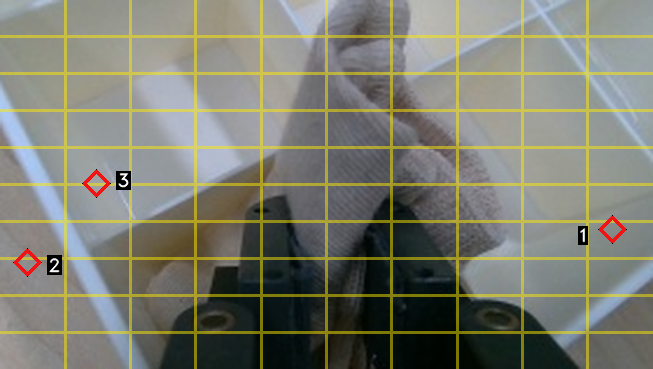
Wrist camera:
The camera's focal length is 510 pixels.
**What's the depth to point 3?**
about 147mm

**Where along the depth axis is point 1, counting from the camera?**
about 135mm

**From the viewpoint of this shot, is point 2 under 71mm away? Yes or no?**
no

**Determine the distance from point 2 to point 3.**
about 30mm

